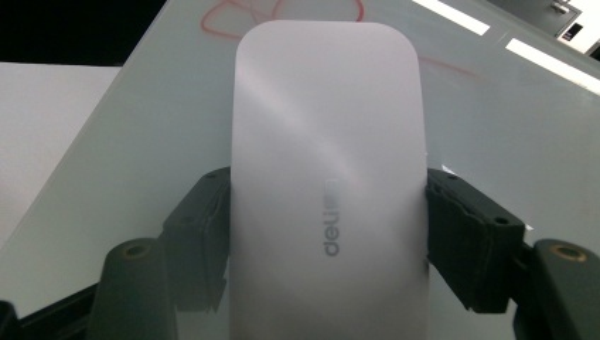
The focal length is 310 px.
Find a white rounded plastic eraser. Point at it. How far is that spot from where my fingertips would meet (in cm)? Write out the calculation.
Where the fingertips would meet: at (323, 187), depth ≈ 11.2 cm
White rounded plastic eraser: at (327, 265), depth ≈ 8.6 cm
Ahead = object depth - fingertip depth = 8.6 - 11.2 = -2.6 cm
Right of the fingertips ≈ -0.1 cm
Down from the fingertips ≈ 2.0 cm
Total distance = √(ahead² + right² + down²) = √((-2.6)² + (-0.1)² + 2.0²) = 3.3 cm
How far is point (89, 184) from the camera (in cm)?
16.4
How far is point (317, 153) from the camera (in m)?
0.090
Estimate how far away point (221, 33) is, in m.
0.149
